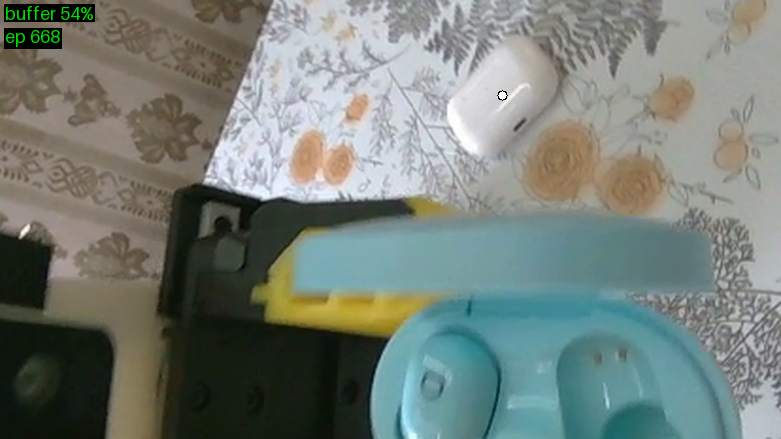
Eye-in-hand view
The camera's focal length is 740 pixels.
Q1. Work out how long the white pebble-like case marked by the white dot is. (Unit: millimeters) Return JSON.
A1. {"answer_mm": 60}

